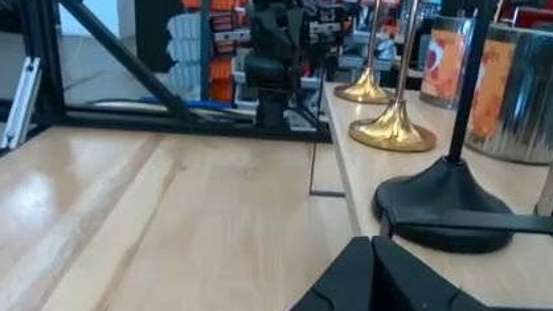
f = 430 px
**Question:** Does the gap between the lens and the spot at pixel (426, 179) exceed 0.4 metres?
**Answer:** No

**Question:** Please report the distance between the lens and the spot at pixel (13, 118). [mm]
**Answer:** 687 millimetres

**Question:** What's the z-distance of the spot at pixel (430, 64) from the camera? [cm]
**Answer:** 44.9 centimetres

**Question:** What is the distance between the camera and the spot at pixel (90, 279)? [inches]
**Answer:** 15.2 inches

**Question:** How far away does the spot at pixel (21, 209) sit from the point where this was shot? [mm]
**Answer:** 493 millimetres

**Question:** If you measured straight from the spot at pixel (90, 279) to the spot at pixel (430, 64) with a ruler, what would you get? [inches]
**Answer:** 15.5 inches

